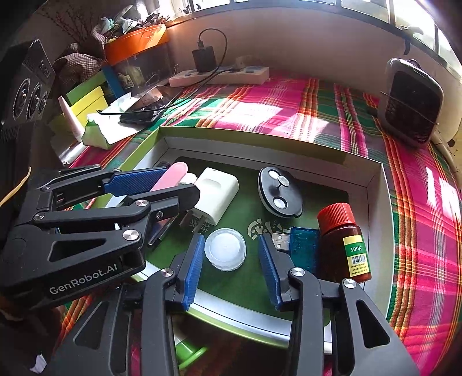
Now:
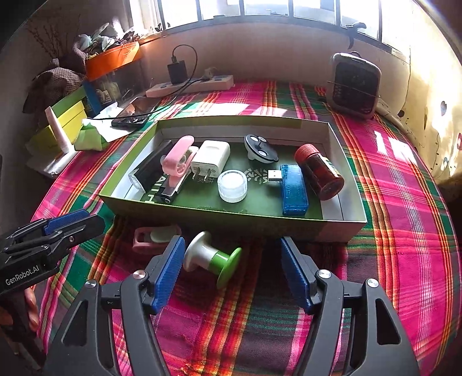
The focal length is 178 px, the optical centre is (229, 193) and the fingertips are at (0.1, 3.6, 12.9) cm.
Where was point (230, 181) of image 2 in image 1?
[221, 248]
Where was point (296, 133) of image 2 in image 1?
[334, 169]
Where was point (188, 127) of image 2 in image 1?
[196, 139]
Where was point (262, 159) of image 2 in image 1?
[276, 212]
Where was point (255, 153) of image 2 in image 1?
[267, 203]
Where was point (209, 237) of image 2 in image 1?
[180, 320]
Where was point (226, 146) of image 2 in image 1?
[231, 183]
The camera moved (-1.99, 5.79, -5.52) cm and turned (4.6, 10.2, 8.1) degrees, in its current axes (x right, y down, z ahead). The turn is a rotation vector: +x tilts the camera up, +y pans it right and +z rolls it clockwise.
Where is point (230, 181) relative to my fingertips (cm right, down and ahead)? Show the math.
In image 1: (221, 248)
Lens distortion: small
With the camera's turn undone = (221, 248) rotated by (-4.6, -10.2, -8.1) degrees = (197, 268)
Disparity in y = 268 - 181 = 87 px
Pixels from centre = 268 - 193 = 75 px
Depth = (focal length * move down - pixels from centre * move ahead) / disparity = (178 * 5.79 - 75 * (-5.52)) / 87 = (1030.62 - (-414)) / 87 = 1444.62 / 87 = 16.6 cm
Right of the camera = (x - centre x) * depth / focal length = (230 - 229) * 16.6 / 178 = 0.1 cm
Down from the camera = (y - centre y) * depth / focal length = (181 - 193) * 16.6 / 178 = -1.1 cm
From the fingertips = (right, down, depth) - fingertips = (0.1, -1.1, 16.6) - (0.1, 3.6, 12.9) = (0.0, -4.7, 3.7) cm
If I closed now, would that point be between the fingertips? no
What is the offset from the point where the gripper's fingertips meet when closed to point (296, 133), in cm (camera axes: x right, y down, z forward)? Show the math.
In image 1: (334, 169)
Lens distortion: too large to triangulate
Estimated depth: about 21.3 cm
Right of the camera: about 8.8 cm
Down from the camera: about -8.0 cm
From the fingertips = (right, down, depth) - fingertips = (8.8, -8.0, 21.3) - (0.1, 3.6, 12.9) = (8.7, -11.6, 8.4) cm
If I closed now, would that point be between the fingertips? no
